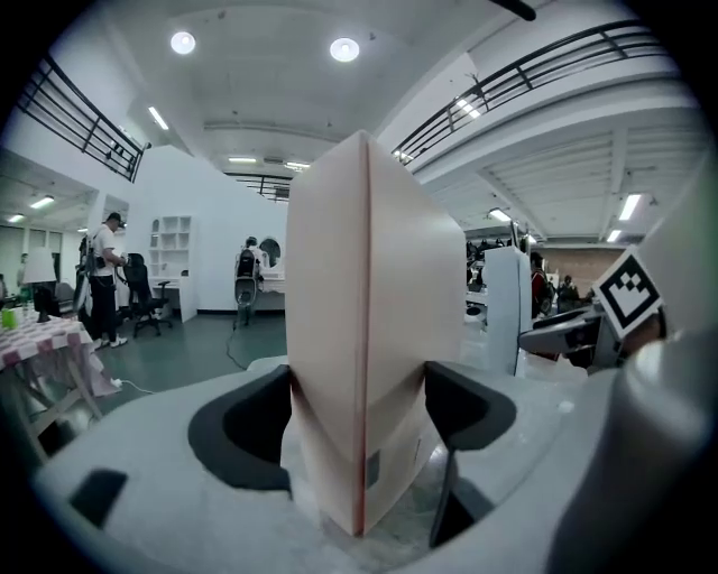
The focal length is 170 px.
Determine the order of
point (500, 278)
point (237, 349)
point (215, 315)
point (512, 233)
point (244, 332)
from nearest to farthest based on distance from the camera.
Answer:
point (500, 278) < point (512, 233) < point (237, 349) < point (244, 332) < point (215, 315)

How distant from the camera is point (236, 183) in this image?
2600mm

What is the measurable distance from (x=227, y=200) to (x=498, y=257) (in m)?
3.909

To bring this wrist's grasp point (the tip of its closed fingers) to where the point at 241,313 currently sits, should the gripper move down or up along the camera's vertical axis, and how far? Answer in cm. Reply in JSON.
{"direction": "down", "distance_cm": 48.0}

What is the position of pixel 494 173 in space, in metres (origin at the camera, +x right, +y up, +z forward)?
(2.071, 1.662, 1.918)

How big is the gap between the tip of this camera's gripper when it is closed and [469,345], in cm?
66.9

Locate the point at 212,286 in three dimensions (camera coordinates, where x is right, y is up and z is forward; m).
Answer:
(-2.764, -0.099, 2.612)

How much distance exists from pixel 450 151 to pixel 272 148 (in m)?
6.854

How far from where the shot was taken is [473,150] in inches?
58.34

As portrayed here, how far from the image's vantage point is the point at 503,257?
0.242 meters

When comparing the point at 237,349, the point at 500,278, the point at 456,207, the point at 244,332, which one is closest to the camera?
the point at 500,278

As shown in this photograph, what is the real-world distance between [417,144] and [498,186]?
5.520 feet

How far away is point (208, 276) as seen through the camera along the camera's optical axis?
255.3cm

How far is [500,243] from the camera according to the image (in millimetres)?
1863

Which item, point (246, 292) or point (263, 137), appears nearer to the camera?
point (246, 292)

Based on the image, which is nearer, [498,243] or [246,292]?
[498,243]

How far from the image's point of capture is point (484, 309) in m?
1.821

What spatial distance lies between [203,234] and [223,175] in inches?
48.59

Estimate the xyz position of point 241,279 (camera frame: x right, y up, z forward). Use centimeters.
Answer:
(-178.4, 2.3, 227.7)

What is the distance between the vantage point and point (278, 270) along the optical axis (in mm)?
3060

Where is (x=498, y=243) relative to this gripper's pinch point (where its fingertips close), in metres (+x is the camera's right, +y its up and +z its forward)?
(1.895, 0.565, 1.789)

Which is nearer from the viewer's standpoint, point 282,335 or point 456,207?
point 282,335

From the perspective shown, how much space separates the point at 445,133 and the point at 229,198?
4009 mm

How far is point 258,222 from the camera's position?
2.907 metres

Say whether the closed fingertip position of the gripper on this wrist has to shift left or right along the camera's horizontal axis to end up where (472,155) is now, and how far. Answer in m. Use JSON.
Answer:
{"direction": "right", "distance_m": 1.350}

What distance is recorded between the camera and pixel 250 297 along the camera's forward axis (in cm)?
236.4

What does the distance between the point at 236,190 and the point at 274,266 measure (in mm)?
1715
